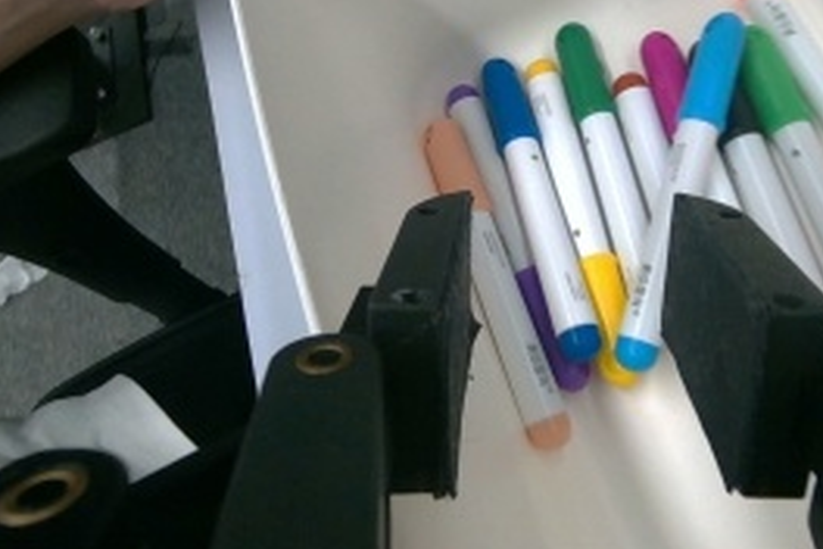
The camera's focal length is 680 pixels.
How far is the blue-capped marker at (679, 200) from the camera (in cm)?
24.4
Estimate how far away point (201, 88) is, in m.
1.24
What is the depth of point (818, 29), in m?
0.26
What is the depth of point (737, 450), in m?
0.08
